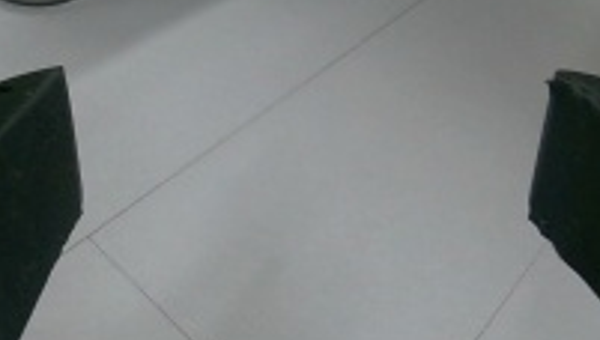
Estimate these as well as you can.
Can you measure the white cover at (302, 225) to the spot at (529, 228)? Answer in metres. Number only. 0.073
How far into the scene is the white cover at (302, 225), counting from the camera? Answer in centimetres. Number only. 18.6
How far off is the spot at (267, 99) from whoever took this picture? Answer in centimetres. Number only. 21.3
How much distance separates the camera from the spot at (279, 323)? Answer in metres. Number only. 0.166
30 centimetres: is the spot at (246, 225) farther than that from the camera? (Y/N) N
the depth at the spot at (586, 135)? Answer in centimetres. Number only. 9.7
